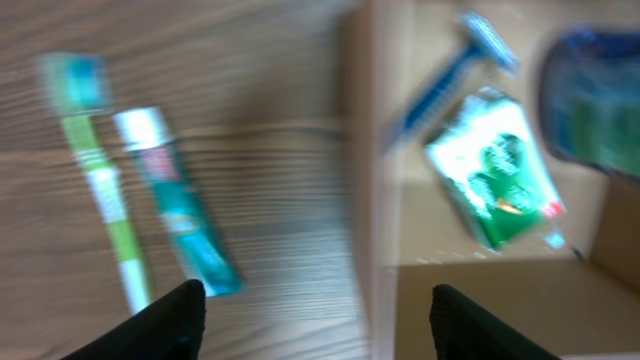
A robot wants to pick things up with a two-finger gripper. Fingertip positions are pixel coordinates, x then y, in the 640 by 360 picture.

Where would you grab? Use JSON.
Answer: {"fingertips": [[158, 220], [216, 202]]}

